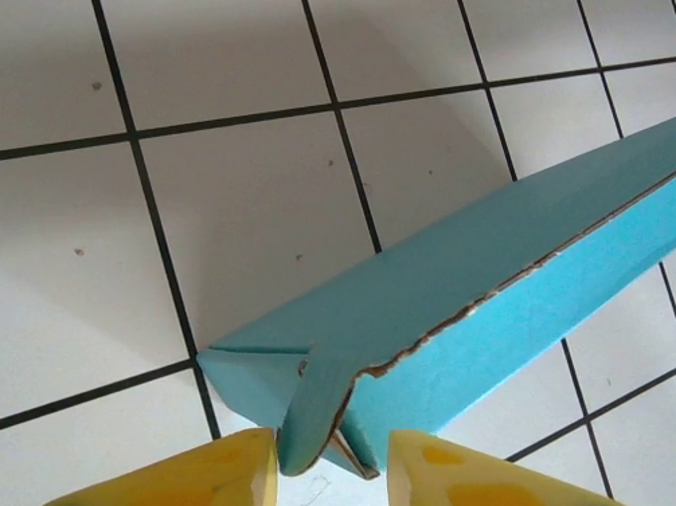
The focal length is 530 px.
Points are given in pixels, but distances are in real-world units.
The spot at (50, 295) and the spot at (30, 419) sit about 5cm from each other.
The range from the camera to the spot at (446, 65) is 30cm.
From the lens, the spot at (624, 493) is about 31cm away.
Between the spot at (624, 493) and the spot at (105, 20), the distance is 37cm.
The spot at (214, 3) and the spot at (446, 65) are 13cm apart.
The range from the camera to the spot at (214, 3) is 25cm.
